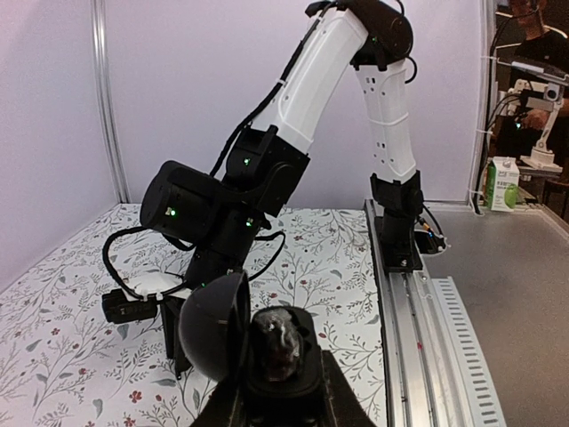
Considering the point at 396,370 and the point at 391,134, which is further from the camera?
the point at 391,134

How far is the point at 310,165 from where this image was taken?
750 millimetres

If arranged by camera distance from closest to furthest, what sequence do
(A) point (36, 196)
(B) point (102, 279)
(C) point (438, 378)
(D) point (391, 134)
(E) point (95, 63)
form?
(C) point (438, 378), (D) point (391, 134), (B) point (102, 279), (A) point (36, 196), (E) point (95, 63)

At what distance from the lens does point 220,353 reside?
0.206ft

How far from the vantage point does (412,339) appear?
0.343m

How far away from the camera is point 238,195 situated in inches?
11.74

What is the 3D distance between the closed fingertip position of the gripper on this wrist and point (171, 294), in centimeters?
21.6

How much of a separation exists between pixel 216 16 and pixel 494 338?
2.798 ft

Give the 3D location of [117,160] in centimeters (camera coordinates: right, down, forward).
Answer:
(-50.6, -15.0, 83.4)

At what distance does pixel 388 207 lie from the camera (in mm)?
498

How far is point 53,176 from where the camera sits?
0.606 m

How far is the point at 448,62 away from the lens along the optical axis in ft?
1.904

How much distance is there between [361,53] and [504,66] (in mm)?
452

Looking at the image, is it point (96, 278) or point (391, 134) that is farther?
point (96, 278)

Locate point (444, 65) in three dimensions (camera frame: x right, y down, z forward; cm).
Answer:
(37.8, -33.6, 58.4)

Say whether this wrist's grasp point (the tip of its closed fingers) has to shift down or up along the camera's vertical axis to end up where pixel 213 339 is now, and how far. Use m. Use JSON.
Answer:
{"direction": "up", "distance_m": 0.022}

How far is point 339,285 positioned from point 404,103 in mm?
293

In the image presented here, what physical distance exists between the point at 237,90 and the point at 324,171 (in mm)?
295

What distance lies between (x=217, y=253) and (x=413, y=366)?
0.864ft

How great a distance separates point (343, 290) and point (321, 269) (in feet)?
0.215

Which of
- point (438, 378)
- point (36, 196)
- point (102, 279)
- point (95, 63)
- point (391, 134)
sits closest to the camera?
point (438, 378)

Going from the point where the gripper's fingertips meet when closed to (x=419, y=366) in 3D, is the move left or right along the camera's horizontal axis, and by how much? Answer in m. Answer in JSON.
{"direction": "right", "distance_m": 0.162}

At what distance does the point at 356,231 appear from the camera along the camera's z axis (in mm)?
616

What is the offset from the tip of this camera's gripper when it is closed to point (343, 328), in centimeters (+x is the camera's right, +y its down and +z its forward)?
(8.1, 10.6, 28.2)

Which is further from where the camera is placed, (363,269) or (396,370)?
(363,269)

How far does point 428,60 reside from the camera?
59.0 centimetres

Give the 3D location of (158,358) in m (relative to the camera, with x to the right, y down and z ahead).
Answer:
(-0.156, 0.189, 0.331)
